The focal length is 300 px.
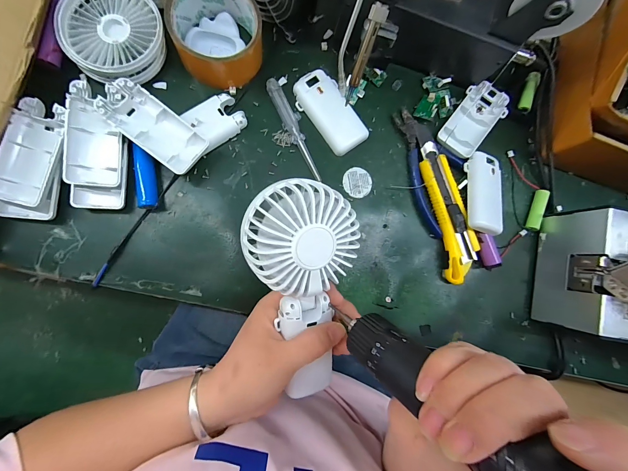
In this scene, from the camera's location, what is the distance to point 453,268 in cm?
32.5

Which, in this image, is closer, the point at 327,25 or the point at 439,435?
the point at 439,435

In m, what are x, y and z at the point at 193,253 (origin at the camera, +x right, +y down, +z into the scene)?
(-0.122, 0.018, 0.301)

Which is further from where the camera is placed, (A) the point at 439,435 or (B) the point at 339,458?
(B) the point at 339,458

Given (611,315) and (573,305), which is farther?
(573,305)

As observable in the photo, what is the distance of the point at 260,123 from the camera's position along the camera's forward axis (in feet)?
1.06

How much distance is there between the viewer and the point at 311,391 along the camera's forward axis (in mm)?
259

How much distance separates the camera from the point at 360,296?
325 millimetres

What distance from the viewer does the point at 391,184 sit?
337mm

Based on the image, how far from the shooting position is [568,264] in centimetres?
31.0

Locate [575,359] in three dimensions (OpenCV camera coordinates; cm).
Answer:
(31.3, 14.9, 35.5)

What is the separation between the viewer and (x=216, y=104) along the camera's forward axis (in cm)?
30.4

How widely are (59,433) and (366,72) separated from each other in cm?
45.4

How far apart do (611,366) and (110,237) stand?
1.935 feet

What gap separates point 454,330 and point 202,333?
1.006 feet

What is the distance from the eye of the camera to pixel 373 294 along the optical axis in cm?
32.7

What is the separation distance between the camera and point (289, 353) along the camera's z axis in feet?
0.72

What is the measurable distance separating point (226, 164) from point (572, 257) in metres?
0.37

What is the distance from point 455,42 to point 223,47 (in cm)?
25.0

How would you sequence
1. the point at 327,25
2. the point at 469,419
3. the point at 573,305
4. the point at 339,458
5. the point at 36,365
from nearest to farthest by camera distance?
1. the point at 469,419
2. the point at 339,458
3. the point at 573,305
4. the point at 327,25
5. the point at 36,365

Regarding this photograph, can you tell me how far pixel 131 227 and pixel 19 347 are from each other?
0.99 m

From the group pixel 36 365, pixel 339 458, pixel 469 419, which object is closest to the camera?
pixel 469 419

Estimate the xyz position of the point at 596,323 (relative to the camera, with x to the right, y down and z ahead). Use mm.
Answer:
(261, 81, 275)
